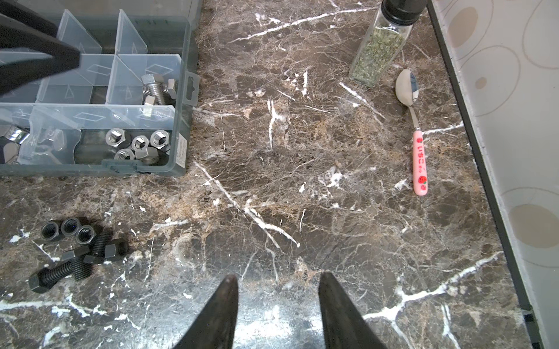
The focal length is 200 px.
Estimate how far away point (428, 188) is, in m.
0.269
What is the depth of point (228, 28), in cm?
31.9
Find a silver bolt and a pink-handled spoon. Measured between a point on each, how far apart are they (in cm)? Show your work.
Silver bolt: at (152, 80), depth ~ 24.4 cm
Pink-handled spoon: at (406, 84), depth ~ 29.1 cm
Difference in the image plane ~ 34.6 cm
Depth difference = 29.1 - 24.4 = 4.7 cm
Straight-line distance = sqrt(difference in the image plane**2 + depth difference**2) = sqrt(34.6**2 + 4.7**2) = 34.9 cm
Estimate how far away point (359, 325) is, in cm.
6.3
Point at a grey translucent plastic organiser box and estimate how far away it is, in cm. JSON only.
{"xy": [57, 107], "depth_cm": 21.4}
